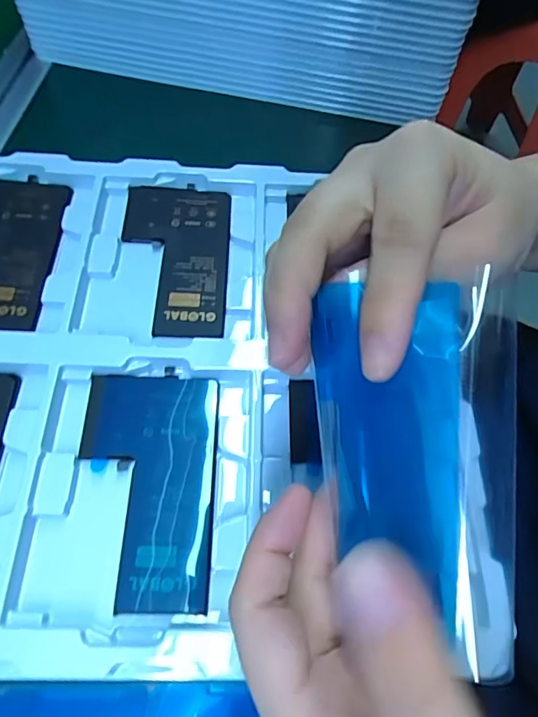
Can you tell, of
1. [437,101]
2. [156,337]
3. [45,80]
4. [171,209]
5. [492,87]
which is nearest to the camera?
[156,337]

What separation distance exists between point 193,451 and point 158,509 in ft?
0.100

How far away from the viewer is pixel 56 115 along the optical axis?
43.6 centimetres

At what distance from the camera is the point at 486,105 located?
49.74 inches

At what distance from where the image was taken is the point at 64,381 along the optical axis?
9.53 inches

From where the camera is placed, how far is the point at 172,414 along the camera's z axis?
0.238 meters

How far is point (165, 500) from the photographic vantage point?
0.219 meters

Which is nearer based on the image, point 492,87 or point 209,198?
point 209,198

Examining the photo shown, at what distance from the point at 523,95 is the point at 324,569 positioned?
4.850 feet

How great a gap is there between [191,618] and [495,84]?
1423 mm

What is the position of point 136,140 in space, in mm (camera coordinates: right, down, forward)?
(-127, -210, 453)

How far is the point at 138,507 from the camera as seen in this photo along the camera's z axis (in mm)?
219

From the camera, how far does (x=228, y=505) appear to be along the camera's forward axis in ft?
0.727

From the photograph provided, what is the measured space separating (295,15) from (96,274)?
210 millimetres

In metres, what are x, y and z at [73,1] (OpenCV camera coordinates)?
(-0.141, -0.258, 0.341)

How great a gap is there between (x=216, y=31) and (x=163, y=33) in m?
0.042

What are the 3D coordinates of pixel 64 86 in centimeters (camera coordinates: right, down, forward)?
(-17.4, -23.2, 40.3)

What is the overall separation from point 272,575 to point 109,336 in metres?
0.156

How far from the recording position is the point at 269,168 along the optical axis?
0.310 metres

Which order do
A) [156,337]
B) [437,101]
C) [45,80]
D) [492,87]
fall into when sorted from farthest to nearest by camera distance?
1. [492,87]
2. [45,80]
3. [437,101]
4. [156,337]

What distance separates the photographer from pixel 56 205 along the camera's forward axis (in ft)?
0.969

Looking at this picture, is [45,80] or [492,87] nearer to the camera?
[45,80]

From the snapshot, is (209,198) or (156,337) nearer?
(156,337)
